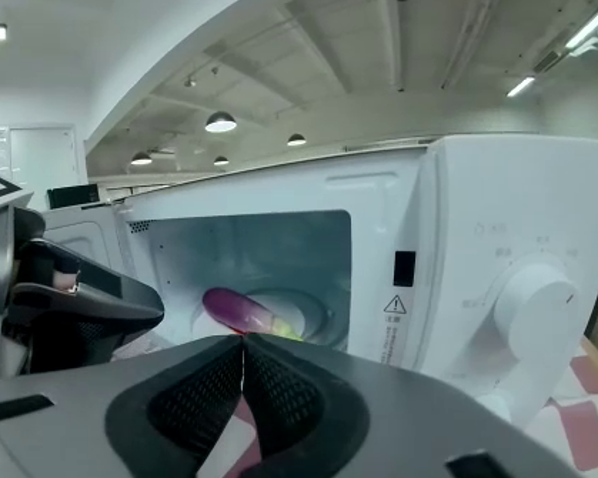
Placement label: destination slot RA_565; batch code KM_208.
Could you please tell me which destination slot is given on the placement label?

The destination slot is RA_565.

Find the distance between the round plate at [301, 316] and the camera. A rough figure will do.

0.3 metres.

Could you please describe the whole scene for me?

A white microwave stands with its door open, and a purple eggplant-like item lies inside it. Dark gripper fingers are in the foreground, with another robotic gripper at the left. Behind them is a large room with white walls, exposed ceiling beams and hanging lamps.

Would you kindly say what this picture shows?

It shows a gripper's view of an open white microwave with a purple eggplant-like object inside, in a large room with hanging lamps.

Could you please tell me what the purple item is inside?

The open white microwave.

